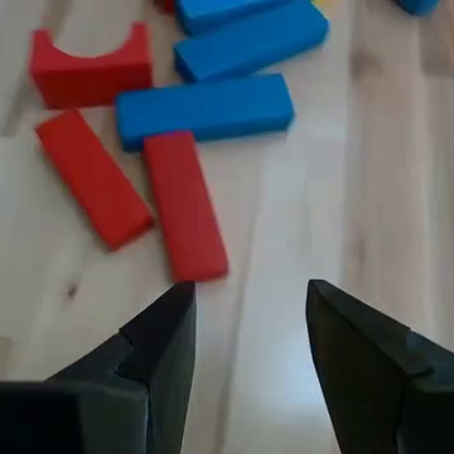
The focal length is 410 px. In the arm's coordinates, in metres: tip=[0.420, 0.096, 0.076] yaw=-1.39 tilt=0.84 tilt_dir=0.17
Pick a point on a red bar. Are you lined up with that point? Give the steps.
Red bar: at (194, 245)
Going straight down, the gripper lands at: (234, 353)
Gap right in the image ~ -0.017 m
Gap up in the image ~ 0.044 m
Image right, in the arm's axes = (cos(yaw), sin(yaw)) = (cos(-1.39), sin(-1.39)) = (0.180, -0.984)
Image up, in the arm's axes = (-sin(yaw), cos(yaw)) = (0.984, 0.180)
Move = gap right * image right + gap up * image up = -0.017 * (0.180, -0.984) + 0.044 * (0.984, 0.180) = (0.040, 0.025) m
New position = tip + move = (0.420, 0.096) + (0.040, 0.025) = (0.460, 0.121) m
Distance to move = sqrt(0.040**2 + 0.025**2) = 0.047 m
Lined up (within 0.02 m)? 0.047 >= 0.02, so no
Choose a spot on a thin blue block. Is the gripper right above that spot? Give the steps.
Thin blue block: at (202, 18)
Going straight down, the gripper lands at: (234, 353)
Gap right in the image ~ -0.016 m
Gap up in the image ~ 0.183 m
Image right, in the arm's axes = (cos(yaw), sin(yaw)) = (cos(-1.39), sin(-1.39)) = (0.180, -0.984)
Image up, in the arm's axes = (-sin(yaw), cos(yaw)) = (0.984, 0.180)
Move = gap right * image right + gap up * image up = -0.016 * (0.180, -0.984) + 0.183 * (0.984, 0.180) = (0.177, 0.049) m
New position = tip + move = (0.420, 0.096) + (0.177, 0.049) = (0.597, 0.145) m
Distance to move = sqrt(0.177**2 + 0.049**2) = 0.184 m
Lined up (within 0.02 m)? 0.184 >= 0.02, so no
